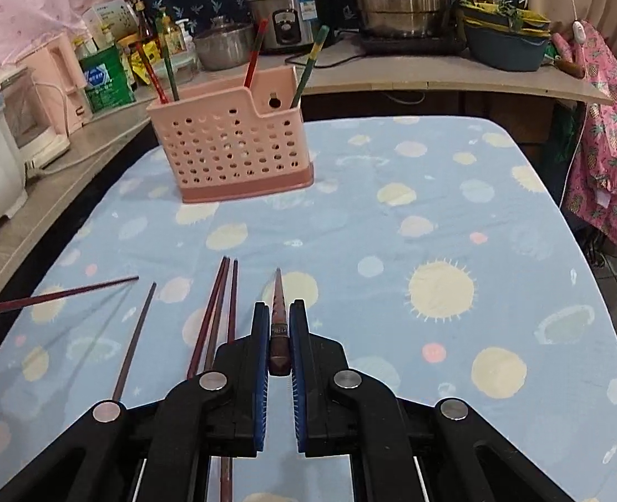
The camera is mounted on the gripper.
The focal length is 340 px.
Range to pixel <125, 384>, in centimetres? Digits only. 26.8
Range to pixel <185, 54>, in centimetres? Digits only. 87.5
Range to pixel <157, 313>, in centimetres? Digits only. 32.6
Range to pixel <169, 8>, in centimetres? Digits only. 102.8
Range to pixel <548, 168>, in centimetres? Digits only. 81.3
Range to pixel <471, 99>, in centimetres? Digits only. 70.9
